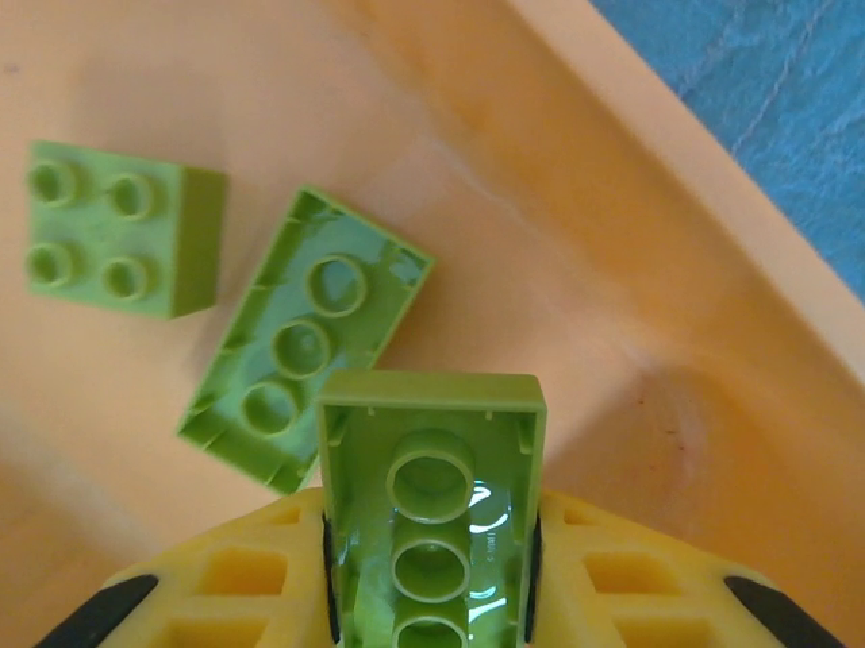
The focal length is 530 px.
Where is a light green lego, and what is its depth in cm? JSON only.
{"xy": [430, 455], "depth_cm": 7.6}
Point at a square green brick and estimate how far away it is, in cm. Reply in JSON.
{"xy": [125, 226], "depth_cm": 10.5}
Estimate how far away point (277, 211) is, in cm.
12.1
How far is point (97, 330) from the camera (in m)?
0.130
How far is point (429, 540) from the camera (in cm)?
8.0
